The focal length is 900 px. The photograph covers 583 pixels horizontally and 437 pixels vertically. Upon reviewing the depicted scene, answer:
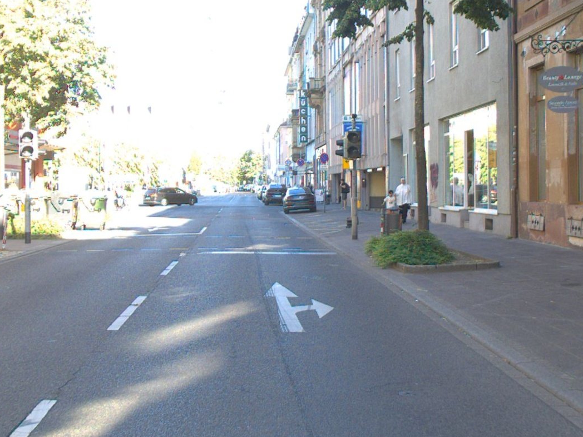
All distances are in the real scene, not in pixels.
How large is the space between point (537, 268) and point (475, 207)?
39.4 feet

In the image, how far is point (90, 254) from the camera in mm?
20609

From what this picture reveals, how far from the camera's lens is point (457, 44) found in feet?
90.3

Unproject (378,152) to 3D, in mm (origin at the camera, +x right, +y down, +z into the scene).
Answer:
(4215, -3090, 43646)

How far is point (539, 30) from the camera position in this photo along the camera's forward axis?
19.8 m

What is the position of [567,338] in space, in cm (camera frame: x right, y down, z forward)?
(268, 111, 886)

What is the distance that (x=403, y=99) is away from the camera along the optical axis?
35.9 meters

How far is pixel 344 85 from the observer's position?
58100mm

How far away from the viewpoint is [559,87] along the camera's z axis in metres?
16.3

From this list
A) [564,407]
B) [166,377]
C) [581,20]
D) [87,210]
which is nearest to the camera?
[564,407]

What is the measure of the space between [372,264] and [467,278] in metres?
3.33

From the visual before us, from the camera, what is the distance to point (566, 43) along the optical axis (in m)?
18.3

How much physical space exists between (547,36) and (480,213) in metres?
6.37

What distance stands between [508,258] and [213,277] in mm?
5681

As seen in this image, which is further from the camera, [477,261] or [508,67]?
[508,67]

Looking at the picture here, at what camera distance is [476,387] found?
710 centimetres

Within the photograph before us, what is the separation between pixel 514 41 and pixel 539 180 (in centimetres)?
332

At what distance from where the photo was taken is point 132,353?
8122 millimetres

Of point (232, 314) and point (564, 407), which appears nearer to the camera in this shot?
point (564, 407)

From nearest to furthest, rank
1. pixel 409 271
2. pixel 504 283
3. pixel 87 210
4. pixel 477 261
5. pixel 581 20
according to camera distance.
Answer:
pixel 504 283, pixel 409 271, pixel 477 261, pixel 581 20, pixel 87 210

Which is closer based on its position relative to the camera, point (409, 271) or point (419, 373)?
point (419, 373)

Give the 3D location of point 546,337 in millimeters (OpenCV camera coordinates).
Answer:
(2512, 1114, 8979)

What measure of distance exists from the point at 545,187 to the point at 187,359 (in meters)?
14.6
